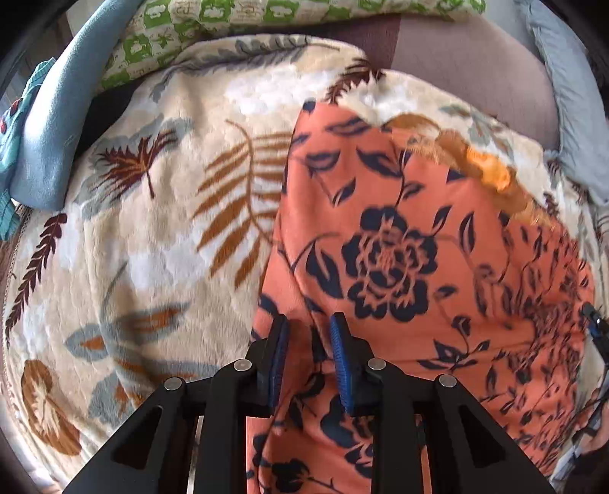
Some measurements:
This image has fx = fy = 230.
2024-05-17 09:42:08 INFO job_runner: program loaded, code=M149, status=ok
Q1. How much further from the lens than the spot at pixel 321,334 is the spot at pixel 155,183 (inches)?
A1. 1.9

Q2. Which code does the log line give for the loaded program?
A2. The code is M149.

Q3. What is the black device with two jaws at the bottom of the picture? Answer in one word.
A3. Gripper

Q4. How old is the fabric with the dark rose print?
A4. The photo can't show how old that fabric is.

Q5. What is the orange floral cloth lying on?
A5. It is lying on a cream blanket with a leaf pattern.

